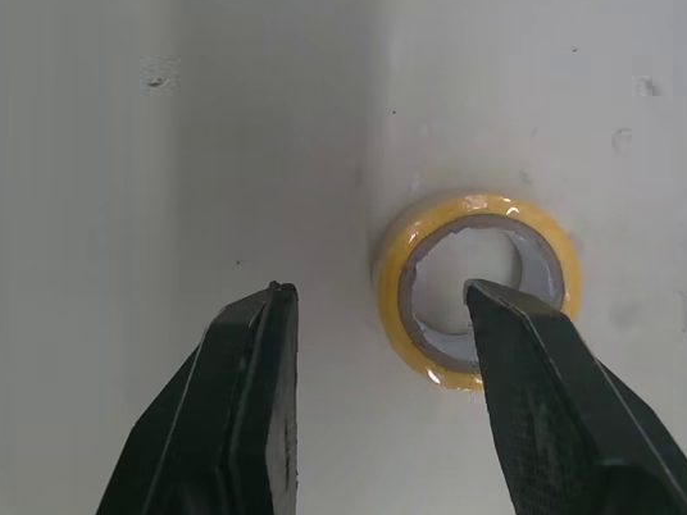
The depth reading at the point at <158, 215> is 0.120 metres.
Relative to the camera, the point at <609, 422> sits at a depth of 0.060 metres.
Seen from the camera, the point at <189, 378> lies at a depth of 0.066 metres.
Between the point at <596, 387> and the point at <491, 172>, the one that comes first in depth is the point at <596, 387>.
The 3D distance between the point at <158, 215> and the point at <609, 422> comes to 0.101 metres.
